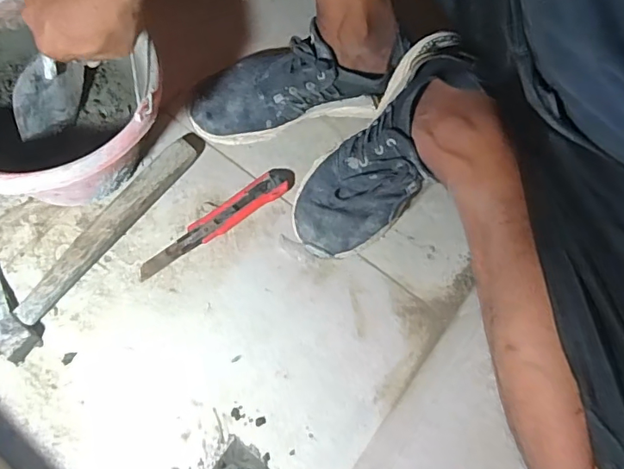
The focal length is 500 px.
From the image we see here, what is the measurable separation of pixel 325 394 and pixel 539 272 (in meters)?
0.27

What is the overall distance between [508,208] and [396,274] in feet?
0.63

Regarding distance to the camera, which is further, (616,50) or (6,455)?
(6,455)

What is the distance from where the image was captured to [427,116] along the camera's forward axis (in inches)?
19.67

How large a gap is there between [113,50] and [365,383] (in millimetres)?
414

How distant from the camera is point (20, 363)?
521 millimetres

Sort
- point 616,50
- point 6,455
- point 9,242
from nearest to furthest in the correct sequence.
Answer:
point 616,50 < point 6,455 < point 9,242

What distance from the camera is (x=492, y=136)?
0.47 metres

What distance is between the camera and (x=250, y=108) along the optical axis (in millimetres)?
594

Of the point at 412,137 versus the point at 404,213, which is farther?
the point at 404,213

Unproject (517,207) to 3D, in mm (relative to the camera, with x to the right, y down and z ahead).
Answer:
(165, -23, 432)

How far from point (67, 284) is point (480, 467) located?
436mm

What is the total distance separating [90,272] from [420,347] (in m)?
0.38

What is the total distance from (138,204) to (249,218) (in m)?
0.13

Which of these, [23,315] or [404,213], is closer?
[23,315]

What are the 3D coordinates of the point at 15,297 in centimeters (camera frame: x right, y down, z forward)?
(-33.2, 7.1, 53.7)

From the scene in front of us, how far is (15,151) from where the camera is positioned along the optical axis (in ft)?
1.68

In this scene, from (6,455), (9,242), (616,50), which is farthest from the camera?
(9,242)

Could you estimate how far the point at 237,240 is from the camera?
1.942ft

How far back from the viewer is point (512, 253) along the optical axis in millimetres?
406

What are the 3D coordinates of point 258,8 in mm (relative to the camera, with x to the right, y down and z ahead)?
(-76, -326, 701)

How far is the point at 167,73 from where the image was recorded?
2.122 ft

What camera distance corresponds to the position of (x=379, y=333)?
57.9 cm
